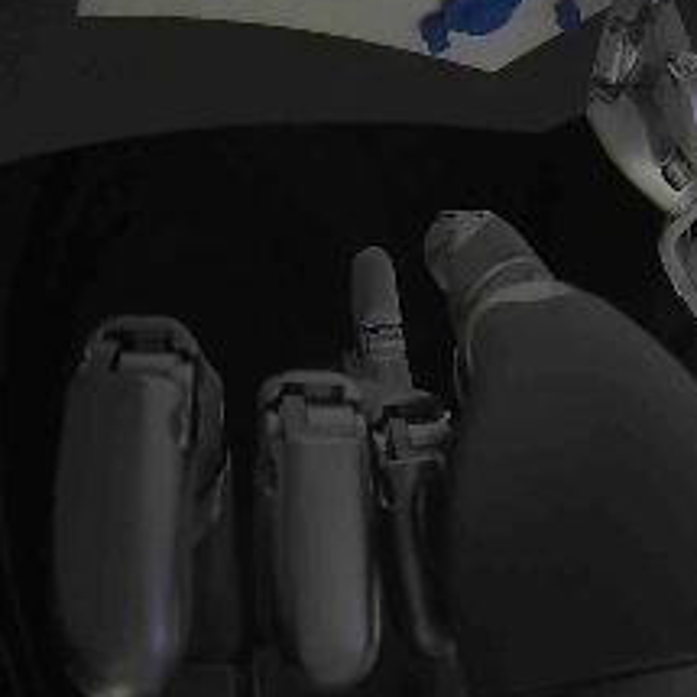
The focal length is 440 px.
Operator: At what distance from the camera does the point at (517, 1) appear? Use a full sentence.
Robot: Along the camera's viewing axis, the point at (517, 1) is 257mm out.
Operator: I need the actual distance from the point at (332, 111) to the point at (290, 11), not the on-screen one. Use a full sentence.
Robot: The estimated distance from the point at (290, 11) to the point at (332, 111) is 182mm.
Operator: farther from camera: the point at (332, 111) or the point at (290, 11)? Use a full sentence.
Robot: From the camera's viewpoint, the farther of the point at (332, 111) and the point at (290, 11) is the point at (332, 111).
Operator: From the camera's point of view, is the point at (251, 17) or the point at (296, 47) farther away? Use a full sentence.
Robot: Ranking the point at (296, 47) and the point at (251, 17) by depth, the farther comes out as the point at (296, 47).
